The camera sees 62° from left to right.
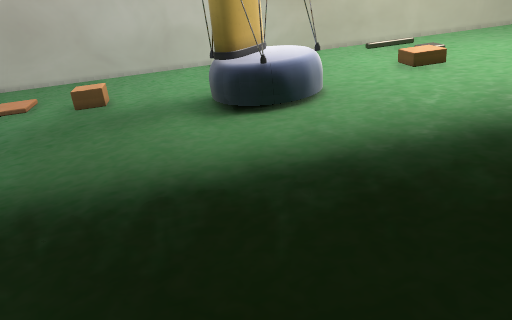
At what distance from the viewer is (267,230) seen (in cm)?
95.4

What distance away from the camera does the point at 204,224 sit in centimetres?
100.7

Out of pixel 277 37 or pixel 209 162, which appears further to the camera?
pixel 277 37

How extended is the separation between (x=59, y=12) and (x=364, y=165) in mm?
2464

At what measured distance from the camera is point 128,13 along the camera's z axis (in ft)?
9.441

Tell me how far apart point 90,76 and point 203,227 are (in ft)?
7.750

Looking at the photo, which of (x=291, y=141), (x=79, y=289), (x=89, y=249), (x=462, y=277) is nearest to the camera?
(x=462, y=277)

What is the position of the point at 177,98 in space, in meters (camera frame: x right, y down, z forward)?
(-0.413, -0.324, 2.227)

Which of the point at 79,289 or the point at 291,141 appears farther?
the point at 291,141

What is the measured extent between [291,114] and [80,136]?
0.887 metres

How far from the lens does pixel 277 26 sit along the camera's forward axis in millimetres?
3092

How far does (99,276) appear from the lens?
33.83 inches

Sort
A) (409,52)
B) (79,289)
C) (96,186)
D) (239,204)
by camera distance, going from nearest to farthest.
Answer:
(79,289) → (239,204) → (96,186) → (409,52)

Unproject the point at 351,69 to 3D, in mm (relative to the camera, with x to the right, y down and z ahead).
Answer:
(553, -524, 2453)

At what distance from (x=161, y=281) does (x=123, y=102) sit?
1.632 metres

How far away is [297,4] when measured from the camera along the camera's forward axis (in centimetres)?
306.1

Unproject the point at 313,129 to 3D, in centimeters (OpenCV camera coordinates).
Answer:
(21.1, -11.2, 155.5)

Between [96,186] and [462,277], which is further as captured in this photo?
[96,186]

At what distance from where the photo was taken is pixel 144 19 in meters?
2.910

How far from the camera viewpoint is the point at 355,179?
1.144m

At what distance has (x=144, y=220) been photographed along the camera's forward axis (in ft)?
3.459

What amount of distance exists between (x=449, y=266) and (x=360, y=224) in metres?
0.209

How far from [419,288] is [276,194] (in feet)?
1.513
